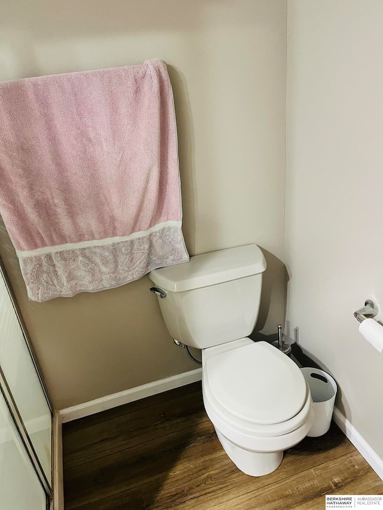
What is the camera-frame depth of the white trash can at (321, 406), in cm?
169.5
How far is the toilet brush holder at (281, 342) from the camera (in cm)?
191.4
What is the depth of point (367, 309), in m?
1.352
